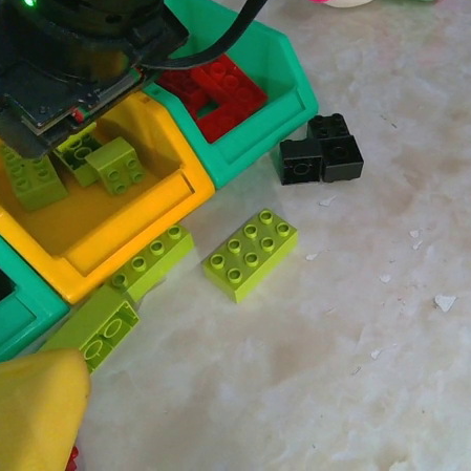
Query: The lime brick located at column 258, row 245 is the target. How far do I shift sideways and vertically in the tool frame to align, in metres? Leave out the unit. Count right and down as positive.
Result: (-0.024, 0.067)
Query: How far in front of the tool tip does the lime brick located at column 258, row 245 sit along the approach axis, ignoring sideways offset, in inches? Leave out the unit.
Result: 7.1
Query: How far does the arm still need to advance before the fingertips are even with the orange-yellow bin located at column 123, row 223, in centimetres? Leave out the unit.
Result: 16.5
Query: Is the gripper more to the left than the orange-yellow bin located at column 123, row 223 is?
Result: nope
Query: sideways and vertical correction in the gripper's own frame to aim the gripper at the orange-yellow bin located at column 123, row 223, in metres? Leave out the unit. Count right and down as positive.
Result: (-0.108, 0.044)
